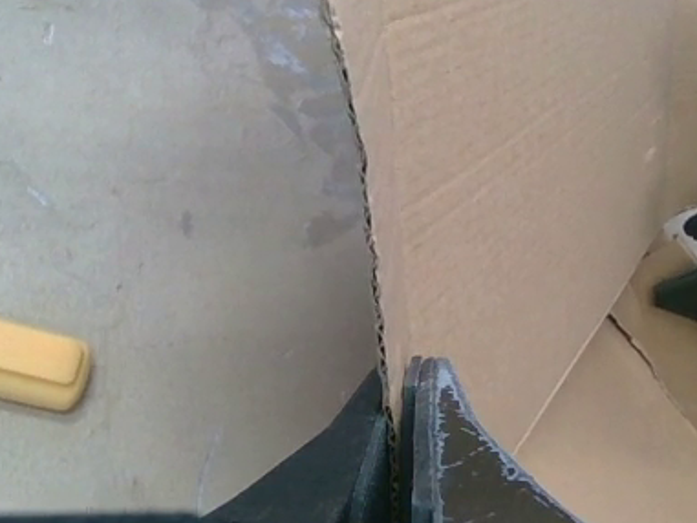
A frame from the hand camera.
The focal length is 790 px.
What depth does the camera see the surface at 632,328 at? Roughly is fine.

Approximately 42cm.

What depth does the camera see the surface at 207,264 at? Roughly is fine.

Approximately 32cm.

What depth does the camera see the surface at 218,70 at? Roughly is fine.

Approximately 36cm.

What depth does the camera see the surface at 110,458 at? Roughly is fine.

Approximately 27cm.

